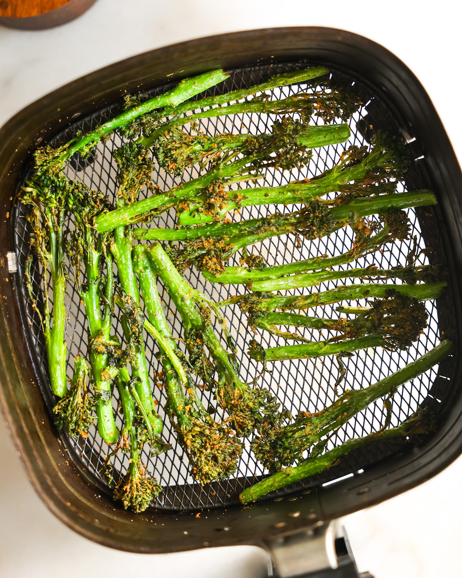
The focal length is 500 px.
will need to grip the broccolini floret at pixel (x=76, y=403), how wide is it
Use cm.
That'd be about 1.8 cm.
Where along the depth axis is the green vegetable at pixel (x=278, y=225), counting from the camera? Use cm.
The depth is 23.8 cm.
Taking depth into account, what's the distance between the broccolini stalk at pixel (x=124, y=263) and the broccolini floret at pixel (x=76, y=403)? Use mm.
The distance is about 71 mm.
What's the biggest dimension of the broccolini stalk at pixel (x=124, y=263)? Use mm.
Approximately 140 mm.
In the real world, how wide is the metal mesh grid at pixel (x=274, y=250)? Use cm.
Approximately 22.3 cm.
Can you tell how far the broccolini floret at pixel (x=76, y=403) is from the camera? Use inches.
9.5 in, roughly.
